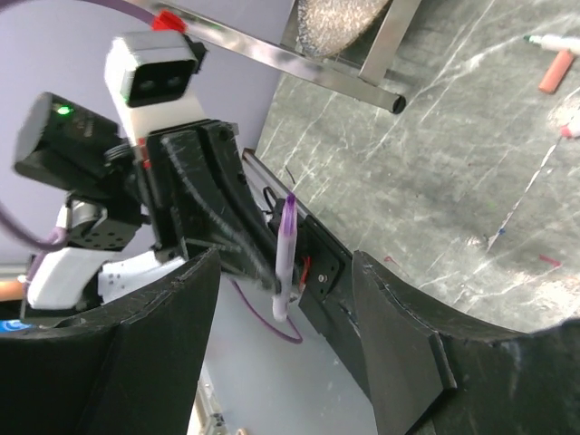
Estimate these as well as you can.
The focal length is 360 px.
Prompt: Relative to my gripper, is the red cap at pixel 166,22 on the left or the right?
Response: Relative to the gripper, the red cap at pixel 166,22 is on the left.

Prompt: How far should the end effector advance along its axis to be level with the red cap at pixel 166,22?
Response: Along the tool axis, the red cap at pixel 166,22 sits beyond the tool tip by 0.146m.

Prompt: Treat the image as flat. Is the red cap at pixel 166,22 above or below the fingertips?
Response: In the image, the red cap at pixel 166,22 is above the fingertips.

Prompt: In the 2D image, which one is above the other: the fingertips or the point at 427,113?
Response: The point at 427,113 appears above the fingertips in the 2D image.

